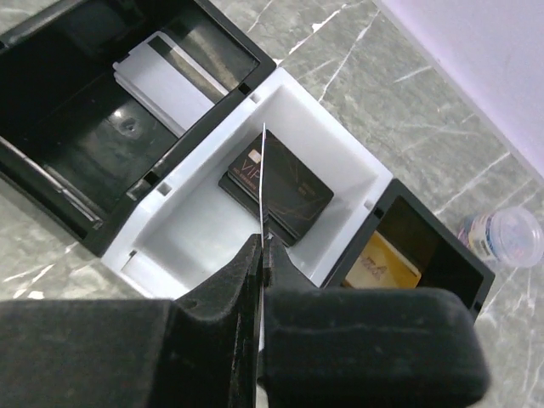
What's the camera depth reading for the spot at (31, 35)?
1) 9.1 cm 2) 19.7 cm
2

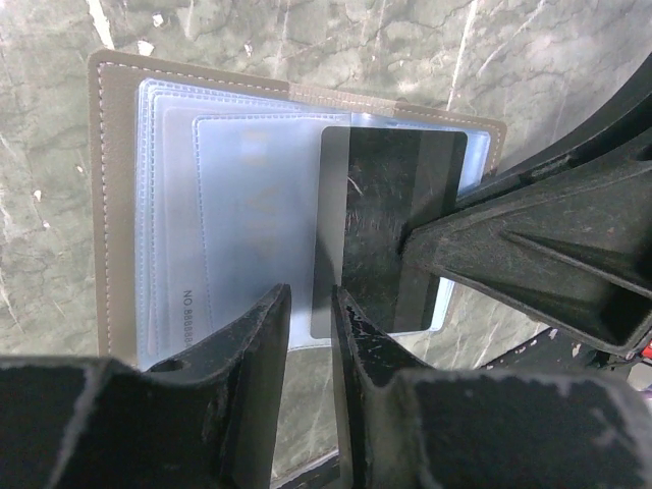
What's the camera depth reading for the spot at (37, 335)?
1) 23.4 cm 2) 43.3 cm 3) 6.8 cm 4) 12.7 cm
4

